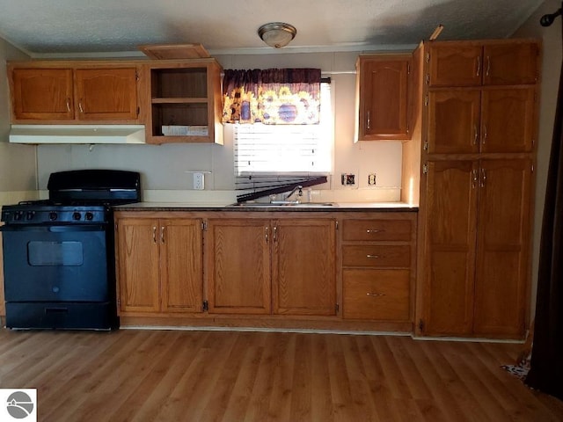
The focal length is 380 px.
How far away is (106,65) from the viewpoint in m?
2.99

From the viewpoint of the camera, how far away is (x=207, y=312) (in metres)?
2.82

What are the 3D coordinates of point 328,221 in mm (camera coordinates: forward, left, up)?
(2727, -340, -79)

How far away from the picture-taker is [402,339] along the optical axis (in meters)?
2.69

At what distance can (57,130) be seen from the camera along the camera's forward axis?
119 inches

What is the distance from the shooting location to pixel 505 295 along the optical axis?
2590 millimetres

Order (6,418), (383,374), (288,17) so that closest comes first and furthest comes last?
(6,418), (383,374), (288,17)

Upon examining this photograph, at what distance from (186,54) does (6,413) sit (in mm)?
2536

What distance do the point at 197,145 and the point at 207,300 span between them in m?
1.37

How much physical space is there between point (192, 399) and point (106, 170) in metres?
2.21

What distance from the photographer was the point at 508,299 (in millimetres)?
2590

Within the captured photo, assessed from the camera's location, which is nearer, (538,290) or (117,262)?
(538,290)

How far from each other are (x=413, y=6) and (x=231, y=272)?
222 centimetres

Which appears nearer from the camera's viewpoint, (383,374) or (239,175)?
(383,374)

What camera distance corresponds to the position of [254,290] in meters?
2.79

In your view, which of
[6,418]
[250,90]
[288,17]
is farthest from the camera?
[250,90]

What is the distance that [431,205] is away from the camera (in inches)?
102

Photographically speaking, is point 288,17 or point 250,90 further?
point 250,90

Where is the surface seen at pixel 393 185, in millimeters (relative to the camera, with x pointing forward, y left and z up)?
(3248, -964, 215)

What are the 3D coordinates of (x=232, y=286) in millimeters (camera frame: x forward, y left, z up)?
(2795, 361, -556)

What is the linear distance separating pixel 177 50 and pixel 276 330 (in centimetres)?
225

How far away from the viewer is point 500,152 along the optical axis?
252 centimetres

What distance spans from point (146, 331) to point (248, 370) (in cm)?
102
